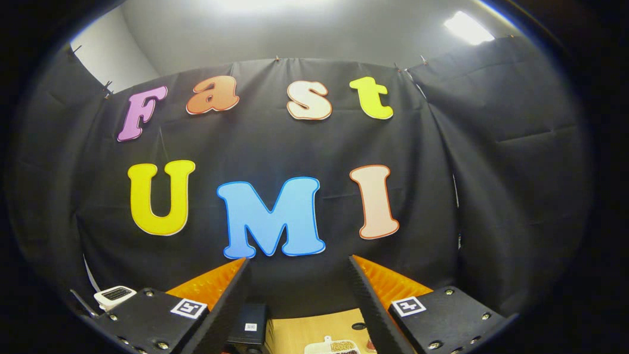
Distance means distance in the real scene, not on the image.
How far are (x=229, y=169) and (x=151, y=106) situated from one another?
52.5 cm

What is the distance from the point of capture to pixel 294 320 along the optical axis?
1.731 ft

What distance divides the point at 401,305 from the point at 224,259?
62.7 centimetres

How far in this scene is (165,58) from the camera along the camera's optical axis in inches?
42.26

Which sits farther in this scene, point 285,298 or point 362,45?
point 362,45

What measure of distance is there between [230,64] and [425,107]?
0.985 metres

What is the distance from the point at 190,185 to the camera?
550 millimetres

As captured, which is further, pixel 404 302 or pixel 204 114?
pixel 204 114

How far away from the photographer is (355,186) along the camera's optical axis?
687mm

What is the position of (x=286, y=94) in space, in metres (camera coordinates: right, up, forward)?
(-0.109, 0.387, 0.711)

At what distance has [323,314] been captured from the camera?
1.836ft

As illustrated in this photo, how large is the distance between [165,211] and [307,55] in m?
1.433

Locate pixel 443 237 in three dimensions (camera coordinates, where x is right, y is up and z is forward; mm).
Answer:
(595, -301, 680)

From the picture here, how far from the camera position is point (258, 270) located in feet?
1.807

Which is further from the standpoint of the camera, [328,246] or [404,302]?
[328,246]

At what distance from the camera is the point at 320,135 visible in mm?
702

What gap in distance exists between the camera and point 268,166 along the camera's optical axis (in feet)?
2.065

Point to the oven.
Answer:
[250, 334]
